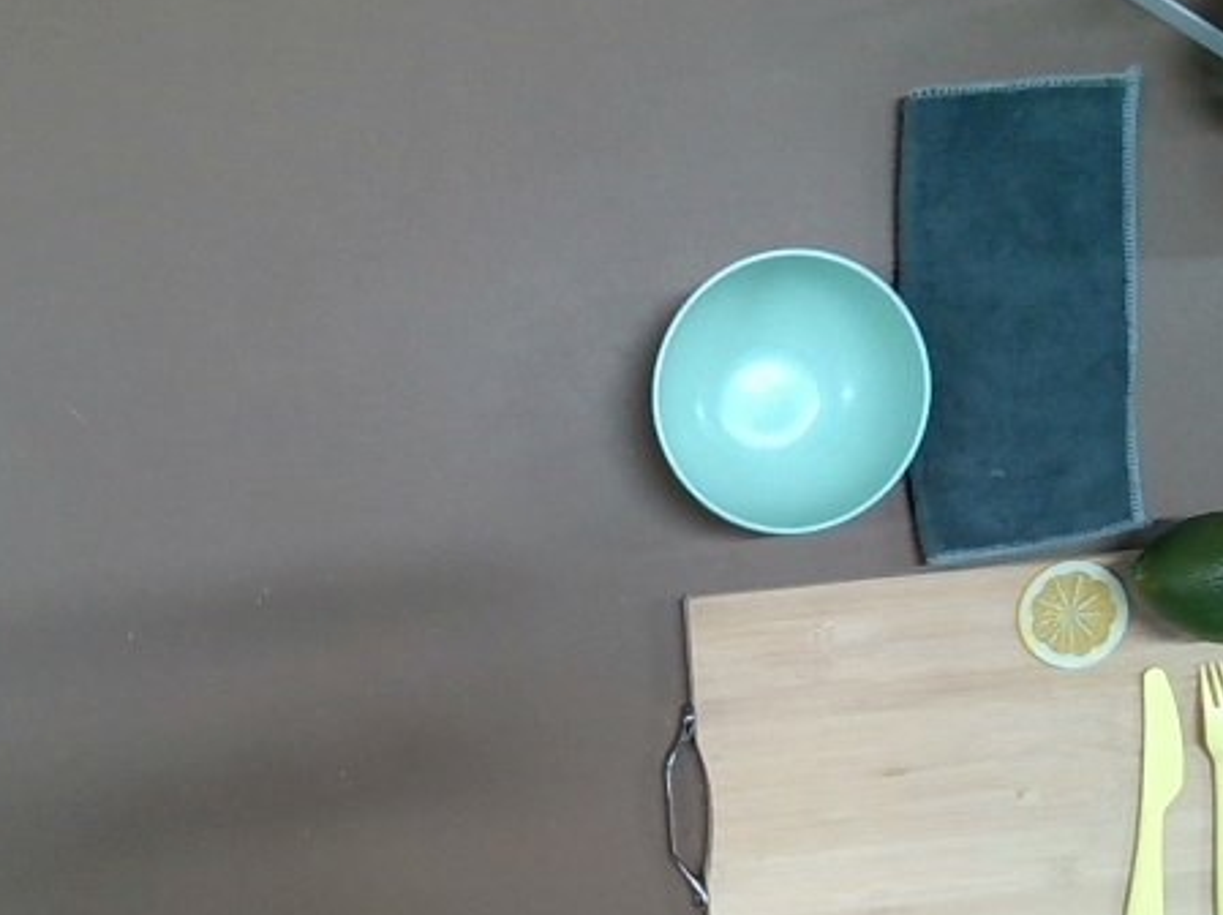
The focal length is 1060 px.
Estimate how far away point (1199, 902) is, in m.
0.58
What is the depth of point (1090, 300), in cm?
54.3
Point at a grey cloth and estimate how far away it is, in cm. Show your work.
Position in the image: (1014, 172)
Edge pixels: (1015, 82), (1024, 550)
Size in the image = sqrt((1024 - 1015)^2 + (550 - 82)^2) = 468 px
Actual size ≈ 23.8 cm
Distance = focal length * actual size / size in the image = 1060 * 23.8 / 468 = 53.9 cm
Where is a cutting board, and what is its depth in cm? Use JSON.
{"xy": [924, 788], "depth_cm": 57.3}
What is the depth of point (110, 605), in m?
0.56
